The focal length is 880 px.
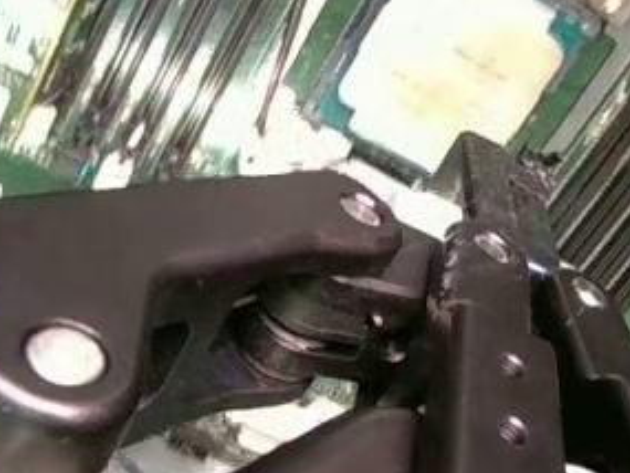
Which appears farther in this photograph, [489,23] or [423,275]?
[489,23]

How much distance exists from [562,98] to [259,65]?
7.5 cm

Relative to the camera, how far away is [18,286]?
0.07 metres

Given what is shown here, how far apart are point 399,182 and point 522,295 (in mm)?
116

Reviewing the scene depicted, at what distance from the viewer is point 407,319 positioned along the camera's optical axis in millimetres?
111

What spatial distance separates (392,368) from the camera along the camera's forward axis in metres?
0.11

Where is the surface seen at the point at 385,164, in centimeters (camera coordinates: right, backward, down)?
(1.8, -22.1, -1.8)

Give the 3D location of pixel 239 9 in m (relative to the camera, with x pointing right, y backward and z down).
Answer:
(-0.017, -0.209, -0.053)

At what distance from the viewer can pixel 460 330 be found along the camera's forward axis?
0.306 ft

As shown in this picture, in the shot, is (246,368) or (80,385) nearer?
(80,385)

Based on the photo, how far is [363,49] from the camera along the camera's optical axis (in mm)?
204

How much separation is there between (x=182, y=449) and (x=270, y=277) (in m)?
0.18

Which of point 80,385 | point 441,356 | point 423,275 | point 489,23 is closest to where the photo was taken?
point 80,385

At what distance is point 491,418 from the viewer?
8.0cm

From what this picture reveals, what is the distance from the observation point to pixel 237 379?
0.352ft

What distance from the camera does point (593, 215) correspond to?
0.23 metres

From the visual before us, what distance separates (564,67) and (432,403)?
0.14 m

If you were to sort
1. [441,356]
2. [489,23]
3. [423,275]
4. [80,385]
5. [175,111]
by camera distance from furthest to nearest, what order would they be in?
1. [175,111]
2. [489,23]
3. [423,275]
4. [441,356]
5. [80,385]

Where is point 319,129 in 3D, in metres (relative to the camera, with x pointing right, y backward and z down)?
(0.002, -0.218, -0.026)

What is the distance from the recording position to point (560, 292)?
0.13 m

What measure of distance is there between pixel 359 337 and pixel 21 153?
149 millimetres

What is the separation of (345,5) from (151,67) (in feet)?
0.16

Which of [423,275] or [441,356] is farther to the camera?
[423,275]
